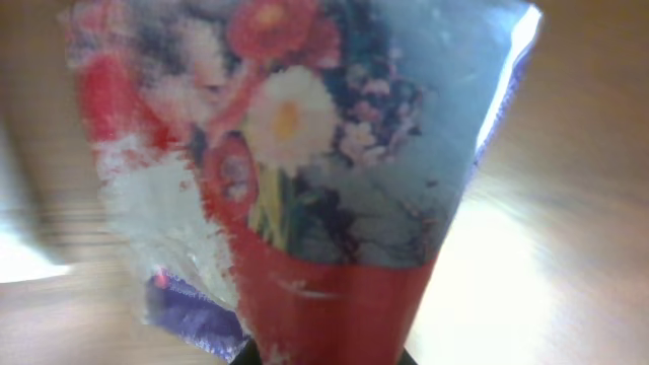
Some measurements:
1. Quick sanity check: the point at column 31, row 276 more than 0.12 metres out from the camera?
yes
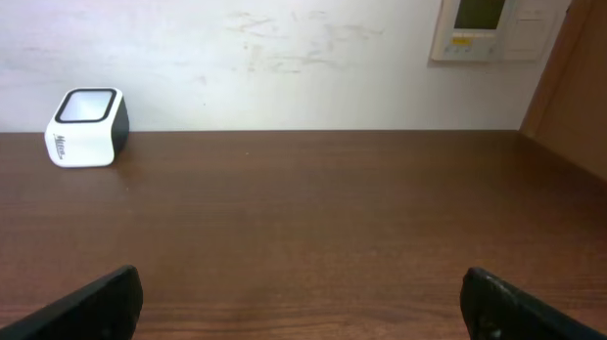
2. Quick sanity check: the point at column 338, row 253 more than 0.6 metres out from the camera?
no
